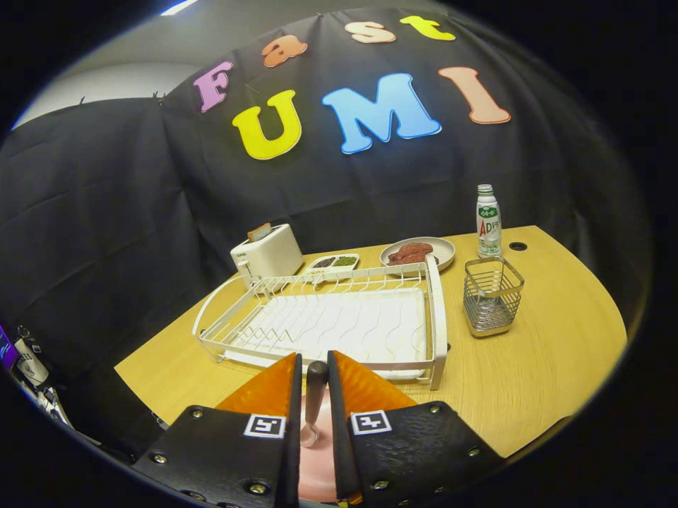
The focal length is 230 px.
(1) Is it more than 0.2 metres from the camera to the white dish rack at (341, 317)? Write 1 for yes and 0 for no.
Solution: 1
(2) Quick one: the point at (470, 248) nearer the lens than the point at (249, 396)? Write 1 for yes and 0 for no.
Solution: 0
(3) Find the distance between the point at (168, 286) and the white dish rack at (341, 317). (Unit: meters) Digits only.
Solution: 0.902
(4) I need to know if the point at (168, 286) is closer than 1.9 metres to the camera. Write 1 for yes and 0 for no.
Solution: 1
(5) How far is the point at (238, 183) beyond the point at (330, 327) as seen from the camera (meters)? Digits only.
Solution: 0.478
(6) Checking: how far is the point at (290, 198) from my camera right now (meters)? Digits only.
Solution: 0.822
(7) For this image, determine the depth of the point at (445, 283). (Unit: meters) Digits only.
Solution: 0.437
